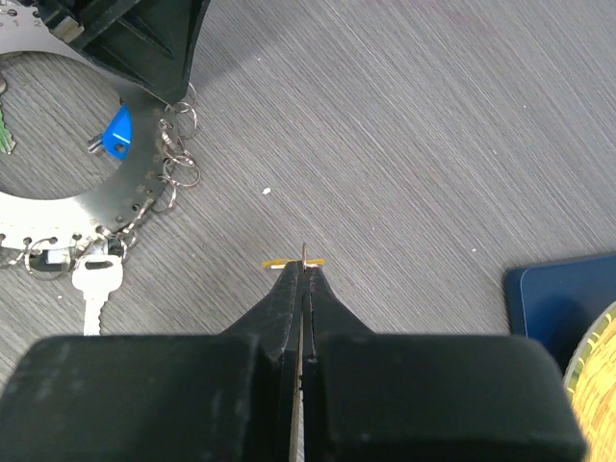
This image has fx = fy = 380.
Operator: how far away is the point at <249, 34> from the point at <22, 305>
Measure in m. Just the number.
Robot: 0.221
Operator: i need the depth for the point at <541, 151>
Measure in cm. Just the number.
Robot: 34.1
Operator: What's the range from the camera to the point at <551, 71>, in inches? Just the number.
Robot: 14.2
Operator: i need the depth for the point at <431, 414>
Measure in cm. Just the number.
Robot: 3.0
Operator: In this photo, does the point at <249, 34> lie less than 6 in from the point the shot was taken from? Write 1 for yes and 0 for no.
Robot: 0
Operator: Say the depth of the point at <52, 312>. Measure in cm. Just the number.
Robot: 20.3
